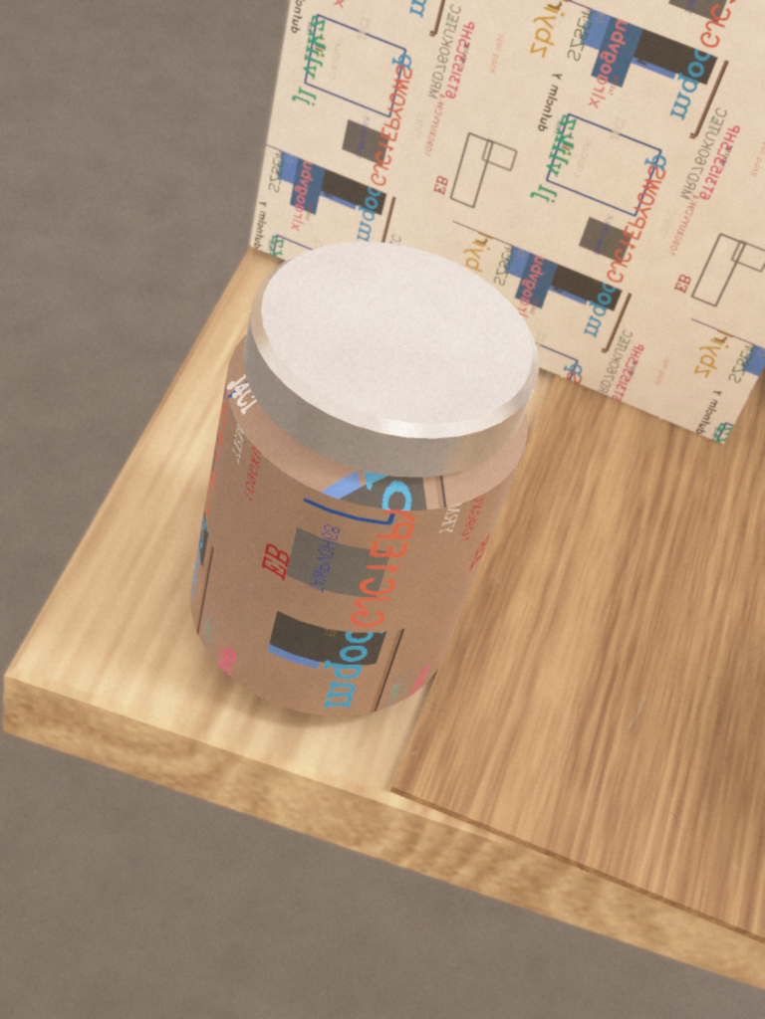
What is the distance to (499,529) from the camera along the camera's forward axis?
0.402 m

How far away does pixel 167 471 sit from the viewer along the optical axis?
394mm

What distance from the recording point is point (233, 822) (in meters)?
1.317

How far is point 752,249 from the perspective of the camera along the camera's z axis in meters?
0.401

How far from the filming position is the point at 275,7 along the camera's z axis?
2.374m

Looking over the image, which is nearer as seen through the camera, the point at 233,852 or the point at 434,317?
the point at 434,317

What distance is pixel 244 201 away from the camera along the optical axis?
1.983m

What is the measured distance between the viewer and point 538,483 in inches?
16.46

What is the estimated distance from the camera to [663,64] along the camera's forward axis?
0.377 metres

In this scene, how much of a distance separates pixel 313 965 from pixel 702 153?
3.257ft

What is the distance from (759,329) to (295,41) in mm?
159

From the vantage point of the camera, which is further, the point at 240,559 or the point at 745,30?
the point at 745,30

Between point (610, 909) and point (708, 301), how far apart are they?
178 mm

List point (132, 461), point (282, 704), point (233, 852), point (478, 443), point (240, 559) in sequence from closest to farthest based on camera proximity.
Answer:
point (478, 443)
point (240, 559)
point (282, 704)
point (132, 461)
point (233, 852)

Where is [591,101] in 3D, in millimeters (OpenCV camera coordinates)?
(57, -112, 391)

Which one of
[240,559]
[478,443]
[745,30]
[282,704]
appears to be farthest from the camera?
[745,30]

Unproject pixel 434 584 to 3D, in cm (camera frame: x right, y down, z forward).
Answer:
(1.1, 1.6, 31.2)

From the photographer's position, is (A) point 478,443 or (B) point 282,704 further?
(B) point 282,704

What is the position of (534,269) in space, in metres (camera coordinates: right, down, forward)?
(0.046, -0.073, 0.432)

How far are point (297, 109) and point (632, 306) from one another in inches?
4.58

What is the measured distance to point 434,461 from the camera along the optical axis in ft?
0.929

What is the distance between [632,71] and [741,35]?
0.030 m

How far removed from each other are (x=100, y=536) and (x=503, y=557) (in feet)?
0.359
